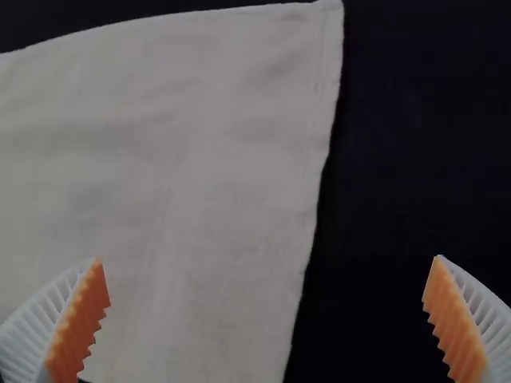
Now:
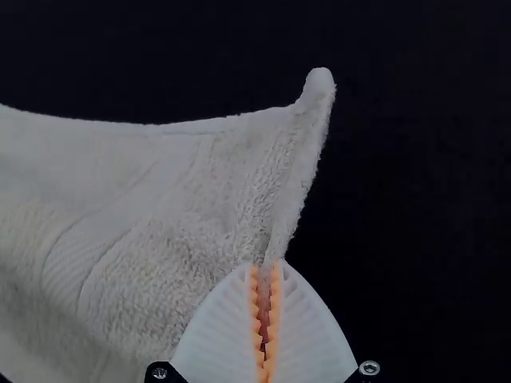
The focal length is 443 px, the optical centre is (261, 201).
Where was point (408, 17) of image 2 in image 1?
out of view
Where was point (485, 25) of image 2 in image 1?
out of view
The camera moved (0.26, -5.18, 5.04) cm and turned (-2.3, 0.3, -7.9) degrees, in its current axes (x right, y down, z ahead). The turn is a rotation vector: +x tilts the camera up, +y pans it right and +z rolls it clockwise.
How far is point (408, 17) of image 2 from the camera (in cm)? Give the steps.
Match in image 1: out of view, so can't triangulate
Depth ≈ 24.1 cm
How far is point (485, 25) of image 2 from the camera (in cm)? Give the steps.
Match in image 1: out of view, so can't triangulate
Depth ≈ 22.8 cm
